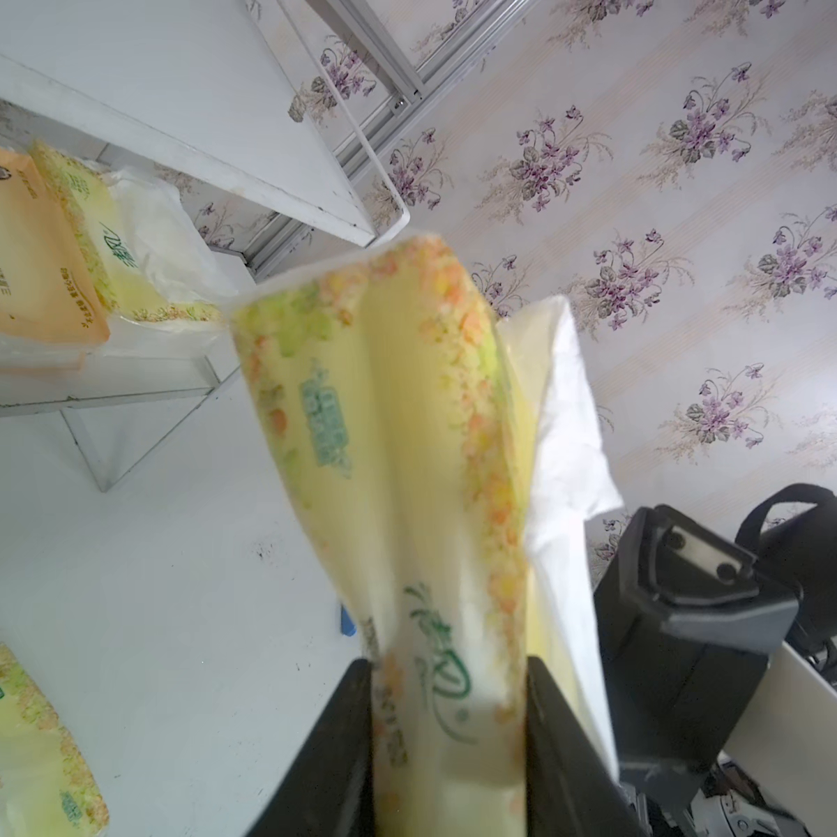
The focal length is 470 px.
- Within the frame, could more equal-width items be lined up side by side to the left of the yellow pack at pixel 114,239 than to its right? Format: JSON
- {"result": "no"}
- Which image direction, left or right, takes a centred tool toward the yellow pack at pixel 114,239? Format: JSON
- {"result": "left"}
